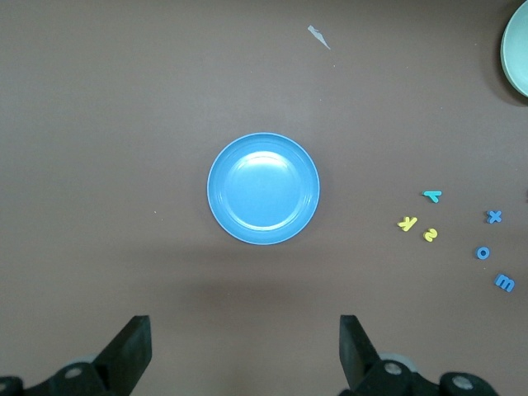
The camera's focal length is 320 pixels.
- Could you tell me the width of the blue plate seen at (262, 183)?
- 19.8 cm
